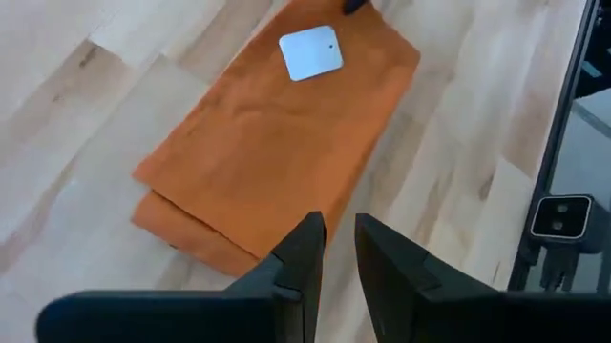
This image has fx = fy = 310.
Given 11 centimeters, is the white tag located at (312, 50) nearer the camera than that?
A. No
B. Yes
A. No
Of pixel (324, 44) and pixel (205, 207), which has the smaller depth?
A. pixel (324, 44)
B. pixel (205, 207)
B. pixel (205, 207)
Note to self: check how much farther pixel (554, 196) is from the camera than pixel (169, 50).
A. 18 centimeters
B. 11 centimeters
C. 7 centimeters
C. 7 centimeters
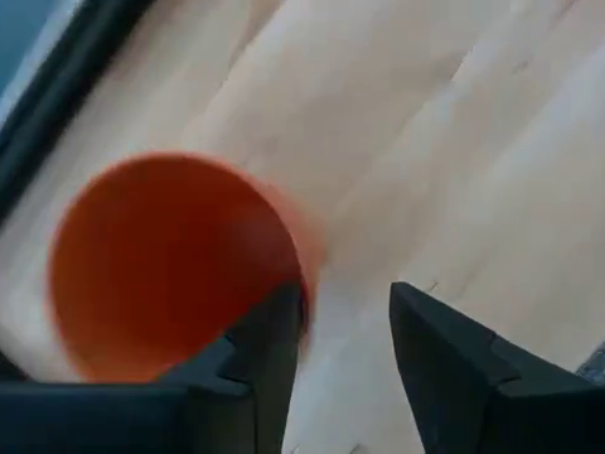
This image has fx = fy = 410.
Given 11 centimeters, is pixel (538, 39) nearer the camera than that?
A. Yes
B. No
B. No
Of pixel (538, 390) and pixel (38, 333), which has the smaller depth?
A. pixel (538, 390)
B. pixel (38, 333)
A. pixel (538, 390)
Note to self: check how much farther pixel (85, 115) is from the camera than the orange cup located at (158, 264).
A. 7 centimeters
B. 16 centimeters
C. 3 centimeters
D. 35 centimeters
A. 7 centimeters
